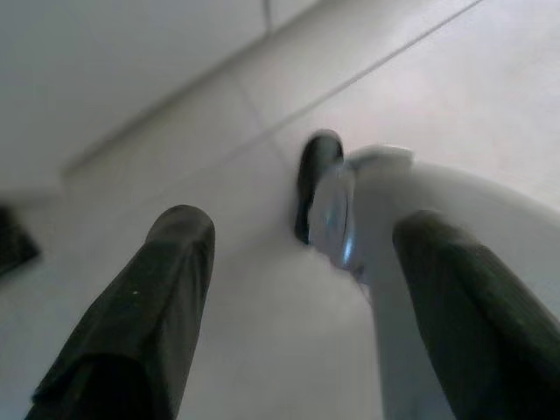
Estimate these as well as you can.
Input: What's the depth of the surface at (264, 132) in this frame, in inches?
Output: Roughly 22.0 in.
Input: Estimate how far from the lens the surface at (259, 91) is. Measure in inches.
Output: 21.6 in or so.
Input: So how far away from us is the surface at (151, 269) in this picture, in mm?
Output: About 68 mm from the camera.
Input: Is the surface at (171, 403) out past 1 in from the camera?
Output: yes
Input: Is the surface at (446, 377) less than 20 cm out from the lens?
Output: yes
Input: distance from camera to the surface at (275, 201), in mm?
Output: Roughly 572 mm from the viewpoint.
